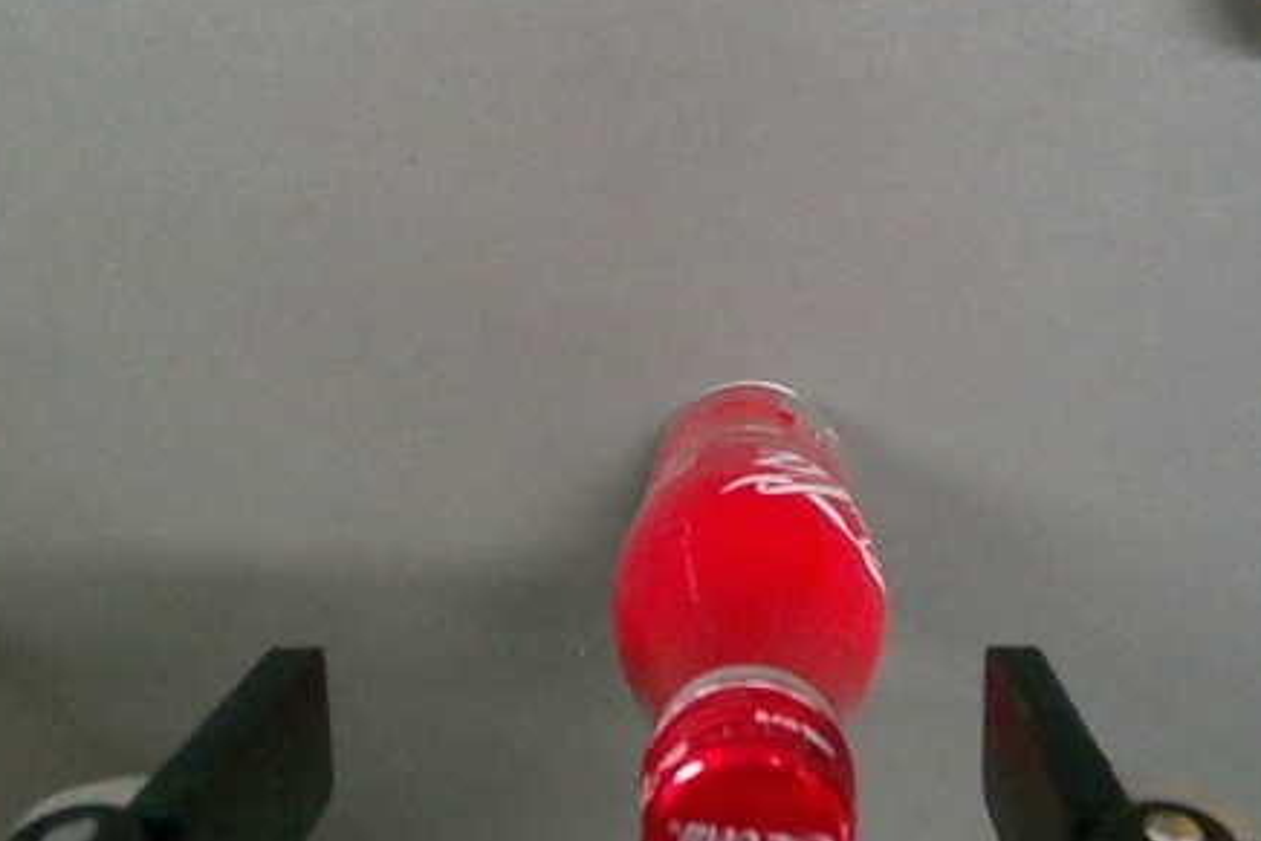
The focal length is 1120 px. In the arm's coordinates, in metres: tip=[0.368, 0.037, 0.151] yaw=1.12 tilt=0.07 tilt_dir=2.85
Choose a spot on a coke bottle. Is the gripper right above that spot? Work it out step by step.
Coke bottle: at (753, 645)
Where the gripper would land: (661, 580)
Gap right in the picture ≈ 0.016 m
Gap up in the picture ≈ -0.007 m
Picture right, in the arm's axes = (cos(yaw), sin(yaw)) = (cos(1.12), sin(1.12)) = (0.436, 0.900)
Picture up, in the arm's axes = (-sin(yaw), cos(yaw)) = (-0.900, 0.436)
Move = gap right × picture right + gap up × picture up = 0.016 × (0.436, 0.900) + (-0.007) × (-0.900, 0.436) = (0.013, 0.011) m
Target = tip + move = (0.368, 0.037) + (0.013, 0.011) = (0.381, 0.048) m
Distance to move = √(0.013² + 0.011²) = 0.017 m
Lined up (within 0.02 m)? 0.017 < 0.02, so yes
